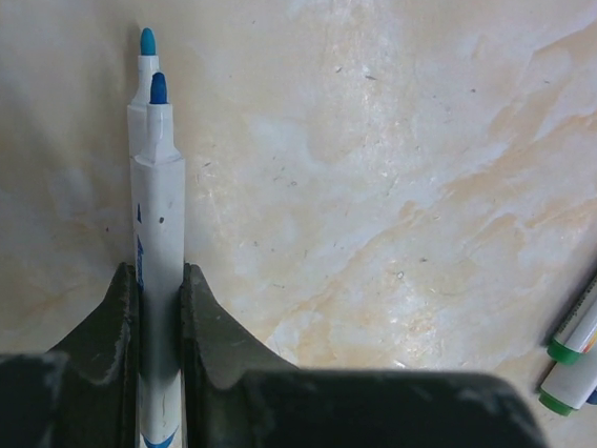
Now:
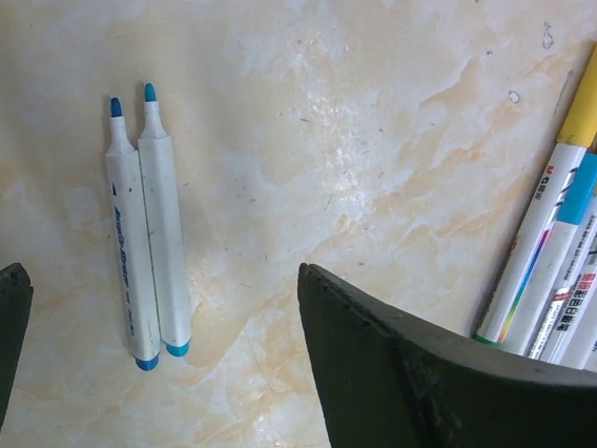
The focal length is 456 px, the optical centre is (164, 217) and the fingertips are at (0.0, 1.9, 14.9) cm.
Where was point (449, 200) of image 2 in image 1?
[548, 182]
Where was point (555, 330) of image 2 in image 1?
out of view
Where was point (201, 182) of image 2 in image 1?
[227, 161]
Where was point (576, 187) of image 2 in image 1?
out of view
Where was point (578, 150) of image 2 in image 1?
out of view
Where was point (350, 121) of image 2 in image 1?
[433, 78]
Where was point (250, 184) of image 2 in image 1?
[291, 163]
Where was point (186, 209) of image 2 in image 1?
[207, 198]
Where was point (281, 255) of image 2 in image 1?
[324, 250]
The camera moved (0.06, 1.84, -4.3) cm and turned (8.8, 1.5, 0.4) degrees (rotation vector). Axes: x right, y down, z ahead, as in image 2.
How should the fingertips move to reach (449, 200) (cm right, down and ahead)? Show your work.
Same point in image 1: (548, 182)
Lens distortion: small
Without the rotation = (548, 182) rotated by (-8.8, -1.5, -0.4) degrees = (528, 250)
Disparity in x = 528 − 449 = 79 px
Pixels from centre = 528 − 164 = 364 px
Depth = (focal length × move right − pixels from centre × move ahead) ÷ disparity = (456 × 0.06 − 364 × (-4.3)) ÷ 79 = (27.36 − (-1565.2)) ÷ 79 = 1592.56 ÷ 79 = 20.2 cm
Right of the camera = (x − centre x) × depth ÷ focal length = (449 − 164) × 20.2 ÷ 456 = 12.6 cm
Down from the camera = (y − centre y) × depth ÷ focal length = (200 − 217) × 20.2 ÷ 456 = -0.8 cm
From the fingertips = (right, down, depth) − fingertips = (12.6, -0.8, 20.2) − (0.0, 1.9, 14.9) = (12.6, -2.7, 5.3) cm
Would closing now pinch that exact spot? no
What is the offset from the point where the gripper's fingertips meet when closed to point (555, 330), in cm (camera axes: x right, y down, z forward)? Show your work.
Same point in image 1: out of view, so can't triangulate
Depth by eye ≈ 21.3 cm
Right of the camera ≈ 18.6 cm
Down from the camera ≈ 5.4 cm
From the fingertips = (right, down, depth) − fingertips = (18.6, 5.4, 21.3) − (0.0, 1.9, 14.9) = (18.6, 3.5, 6.4) cm
Would closing now pinch that exact spot? no
